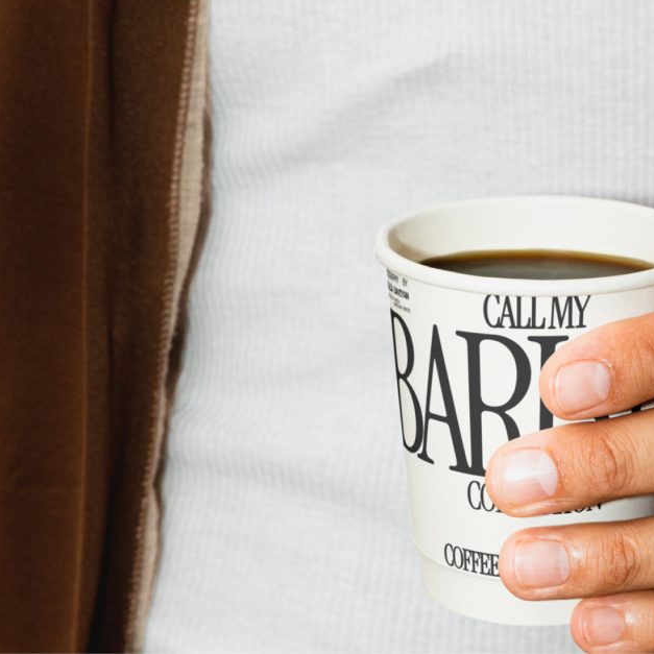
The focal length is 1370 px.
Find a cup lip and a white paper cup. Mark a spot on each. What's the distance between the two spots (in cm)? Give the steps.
Cup lip: at (536, 285), depth ~ 29.5 cm
White paper cup: at (504, 362), depth ~ 30.7 cm
Gap in the image plane ~ 1.8 cm
Depth gap = 30.7 - 29.5 = 1.2 cm
Straight-line distance = sqrt(gap in the image plane**2 + depth gap**2) = sqrt(1.8**2 + 1.2**2) = 2.2 cm
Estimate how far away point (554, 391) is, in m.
0.30
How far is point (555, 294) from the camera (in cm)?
29.8
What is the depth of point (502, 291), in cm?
29.9
